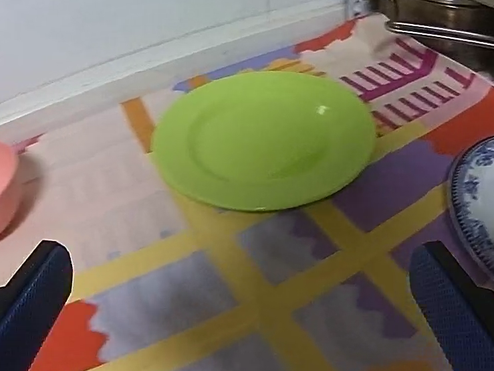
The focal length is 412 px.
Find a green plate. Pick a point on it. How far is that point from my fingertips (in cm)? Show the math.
Where the fingertips would meet: at (240, 234), depth: about 13.1 cm
Green plate: at (264, 141), depth: about 40.9 cm
Ahead = object depth - fingertip depth = 40.9 - 13.1 = 27.8 cm
Right of the fingertips: about 2.3 cm
Down from the fingertips: about -2.0 cm
Distance = sqrt(ahead^2 + right^2 + down^2) = sqrt(27.8^2 + 2.3^2 + (-2.0)^2) = 28.0 cm
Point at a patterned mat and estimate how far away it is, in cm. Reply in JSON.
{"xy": [179, 342], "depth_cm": 24.7}
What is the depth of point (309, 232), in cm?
31.7
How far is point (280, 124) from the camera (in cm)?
42.9
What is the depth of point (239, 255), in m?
0.30
